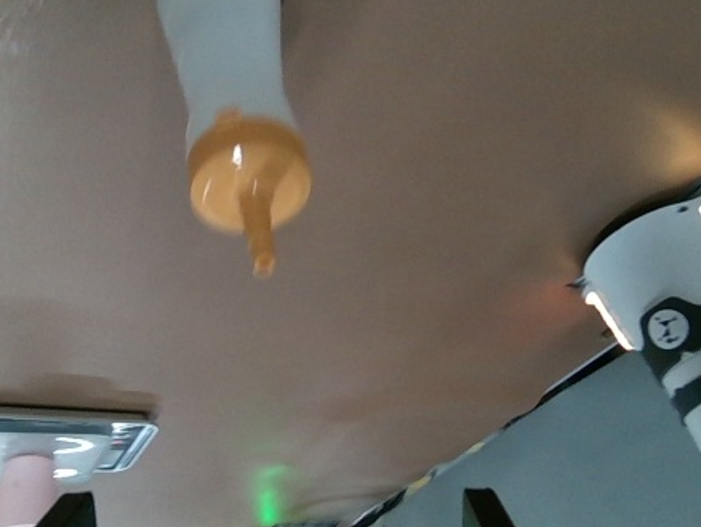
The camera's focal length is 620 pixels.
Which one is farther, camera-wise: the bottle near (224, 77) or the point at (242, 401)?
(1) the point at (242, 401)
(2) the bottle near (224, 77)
(1)

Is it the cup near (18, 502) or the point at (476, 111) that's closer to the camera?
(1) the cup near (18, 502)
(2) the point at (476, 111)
(2)

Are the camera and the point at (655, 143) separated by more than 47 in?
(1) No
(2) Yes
(1)

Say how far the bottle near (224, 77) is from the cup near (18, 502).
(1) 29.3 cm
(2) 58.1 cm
(2)

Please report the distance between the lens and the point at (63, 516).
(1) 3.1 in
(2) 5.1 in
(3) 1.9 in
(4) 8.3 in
(2)

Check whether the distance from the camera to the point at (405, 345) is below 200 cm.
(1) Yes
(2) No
(1)

